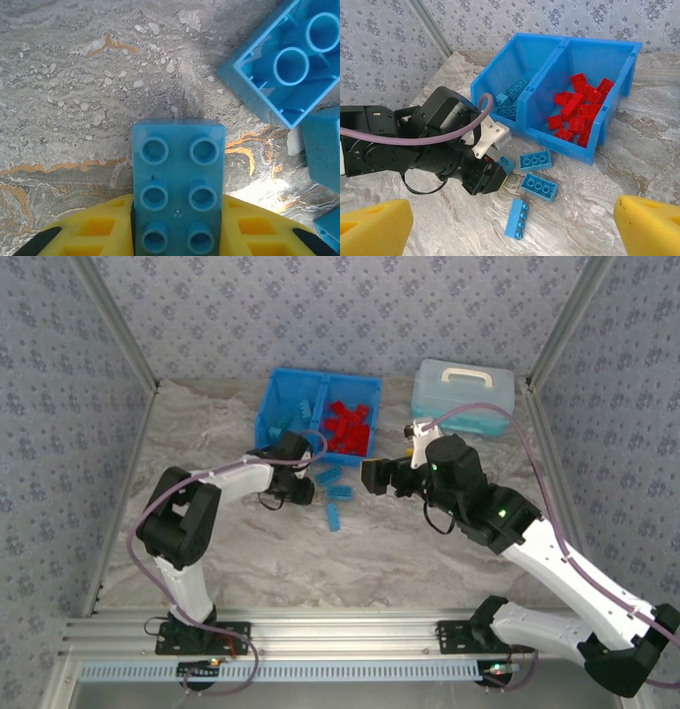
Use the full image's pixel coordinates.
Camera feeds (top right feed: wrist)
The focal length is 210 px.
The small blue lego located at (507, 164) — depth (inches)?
17.2 in
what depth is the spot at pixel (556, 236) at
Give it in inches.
13.9 in
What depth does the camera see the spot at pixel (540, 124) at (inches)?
18.7 in
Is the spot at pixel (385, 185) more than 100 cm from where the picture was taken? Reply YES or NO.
NO
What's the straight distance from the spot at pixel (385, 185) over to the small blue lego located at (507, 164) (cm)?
35.3 cm
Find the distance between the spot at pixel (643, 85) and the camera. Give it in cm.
46.5 cm
